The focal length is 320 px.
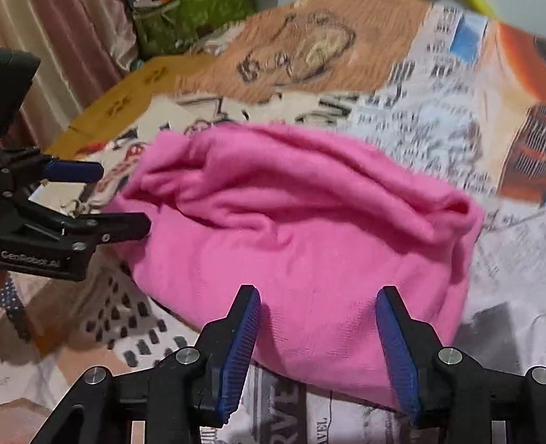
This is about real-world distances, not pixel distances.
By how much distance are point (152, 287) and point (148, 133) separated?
0.369 meters

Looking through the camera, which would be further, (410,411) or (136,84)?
(136,84)

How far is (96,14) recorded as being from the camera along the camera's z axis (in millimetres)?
1248

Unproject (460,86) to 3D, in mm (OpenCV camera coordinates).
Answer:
(180, -135, 253)

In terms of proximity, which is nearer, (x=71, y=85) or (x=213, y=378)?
(x=213, y=378)

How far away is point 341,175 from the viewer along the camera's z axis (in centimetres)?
14.9

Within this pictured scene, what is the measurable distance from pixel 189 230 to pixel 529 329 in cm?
19.4

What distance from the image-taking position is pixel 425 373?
67 mm

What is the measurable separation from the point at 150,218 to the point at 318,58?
40.3cm

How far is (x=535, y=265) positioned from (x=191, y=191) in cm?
21.0

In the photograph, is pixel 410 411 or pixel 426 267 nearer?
pixel 410 411

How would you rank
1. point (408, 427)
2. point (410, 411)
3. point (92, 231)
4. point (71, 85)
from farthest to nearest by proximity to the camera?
point (71, 85)
point (92, 231)
point (408, 427)
point (410, 411)

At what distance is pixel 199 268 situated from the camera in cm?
16.3

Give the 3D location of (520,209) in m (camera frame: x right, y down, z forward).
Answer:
(0.159, -0.008, 0.161)

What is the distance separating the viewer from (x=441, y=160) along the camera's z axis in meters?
0.211

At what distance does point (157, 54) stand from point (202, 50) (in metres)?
0.892

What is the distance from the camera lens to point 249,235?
0.165m

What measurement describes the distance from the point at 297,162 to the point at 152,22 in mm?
1637

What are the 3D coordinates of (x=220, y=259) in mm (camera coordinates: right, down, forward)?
(-27, 19, 161)

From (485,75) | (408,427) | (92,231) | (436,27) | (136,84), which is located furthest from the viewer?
(136,84)

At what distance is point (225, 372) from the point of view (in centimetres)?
7.6

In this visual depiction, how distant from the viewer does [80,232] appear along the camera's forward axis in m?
0.147

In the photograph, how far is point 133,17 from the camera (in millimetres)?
1394
